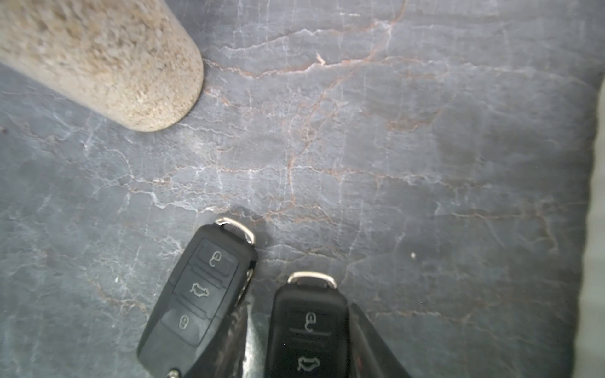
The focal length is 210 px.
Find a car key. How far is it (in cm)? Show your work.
Position in the image: (307, 349)
Edges: (269, 324), (348, 324)
Span in the image = 348 - 269 = 79 px
True span ≈ 3.1 cm
Distance = focal length · true span / span in the image = 210 · 3.1 / 79 = 8.2 cm
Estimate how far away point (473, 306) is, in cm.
9.2
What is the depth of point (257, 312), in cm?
10.3
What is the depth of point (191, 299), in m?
0.09
